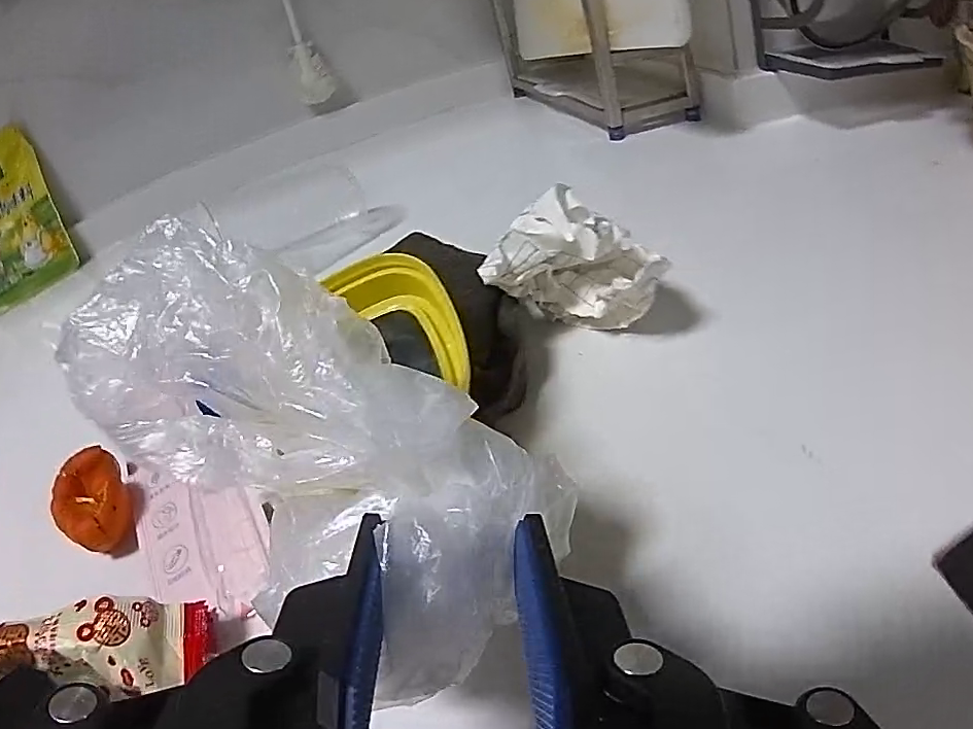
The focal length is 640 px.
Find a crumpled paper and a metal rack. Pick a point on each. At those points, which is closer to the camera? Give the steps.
Crumpled paper: at (576, 273), depth: about 23.8 cm
Metal rack: at (591, 31), depth: about 38.2 cm
Comparison: 23.8 < 38.2
Answer: crumpled paper
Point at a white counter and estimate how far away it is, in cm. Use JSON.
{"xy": [807, 391], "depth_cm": 19.8}
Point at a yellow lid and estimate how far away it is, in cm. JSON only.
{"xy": [416, 309], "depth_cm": 21.1}
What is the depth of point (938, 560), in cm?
13.4
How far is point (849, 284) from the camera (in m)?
0.24
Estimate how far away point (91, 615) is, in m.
0.15
